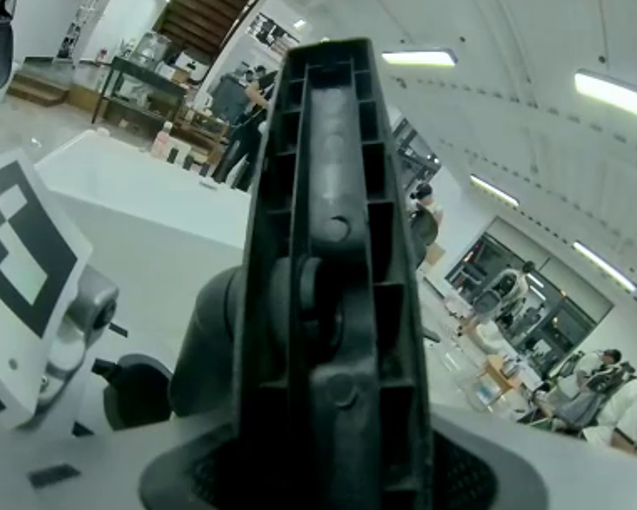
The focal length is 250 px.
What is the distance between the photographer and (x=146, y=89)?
2.796 m

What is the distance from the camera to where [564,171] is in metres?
2.326

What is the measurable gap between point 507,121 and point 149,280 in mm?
3835

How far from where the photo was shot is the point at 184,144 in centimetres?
308.0

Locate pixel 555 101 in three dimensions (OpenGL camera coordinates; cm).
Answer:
(218.0, 152.3, -159.8)

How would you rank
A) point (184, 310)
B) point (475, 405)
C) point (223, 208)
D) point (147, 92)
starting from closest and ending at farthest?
1. point (184, 310)
2. point (223, 208)
3. point (475, 405)
4. point (147, 92)

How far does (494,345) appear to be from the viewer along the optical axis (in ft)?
13.577

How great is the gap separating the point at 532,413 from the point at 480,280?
3176 millimetres

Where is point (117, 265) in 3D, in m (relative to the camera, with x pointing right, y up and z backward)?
(-0.754, -0.026, -0.830)

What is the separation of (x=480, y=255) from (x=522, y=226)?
101.6 cm

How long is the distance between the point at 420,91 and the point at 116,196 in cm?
415.8

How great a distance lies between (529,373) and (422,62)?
18.120 ft

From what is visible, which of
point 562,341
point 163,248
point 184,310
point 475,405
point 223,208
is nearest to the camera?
point 163,248

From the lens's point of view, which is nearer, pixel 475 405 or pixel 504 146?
pixel 475 405

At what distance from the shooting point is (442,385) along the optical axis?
2.161 meters

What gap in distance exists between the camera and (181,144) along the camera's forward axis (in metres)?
3.063

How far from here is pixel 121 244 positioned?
31.64 inches

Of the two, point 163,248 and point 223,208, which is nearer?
point 163,248

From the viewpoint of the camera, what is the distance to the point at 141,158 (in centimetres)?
117.9

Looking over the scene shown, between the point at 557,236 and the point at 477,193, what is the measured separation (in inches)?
71.66

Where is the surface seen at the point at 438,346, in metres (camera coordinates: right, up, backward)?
(1.560, -1.196, -2.934)

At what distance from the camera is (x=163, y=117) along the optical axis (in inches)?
120.29

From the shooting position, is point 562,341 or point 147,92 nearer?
point 147,92
